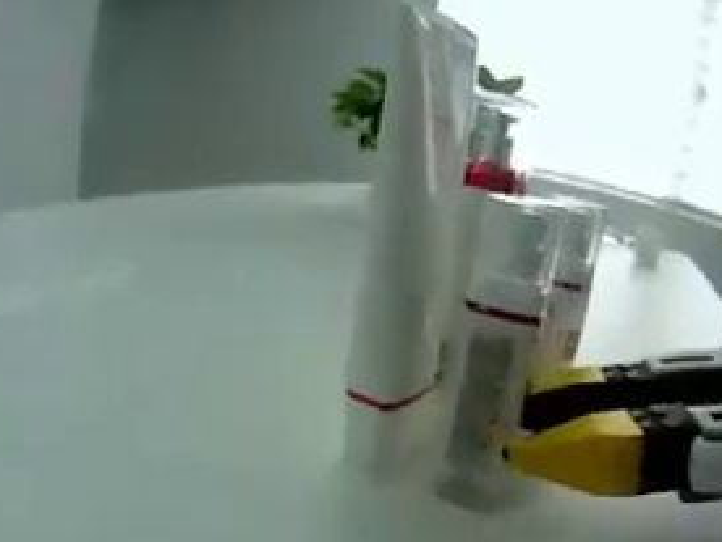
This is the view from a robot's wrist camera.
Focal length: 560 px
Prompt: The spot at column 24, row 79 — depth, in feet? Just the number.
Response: 7.2

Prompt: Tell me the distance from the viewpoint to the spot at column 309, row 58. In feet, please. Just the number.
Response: 8.3

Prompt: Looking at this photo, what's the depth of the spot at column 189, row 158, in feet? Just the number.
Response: 9.4

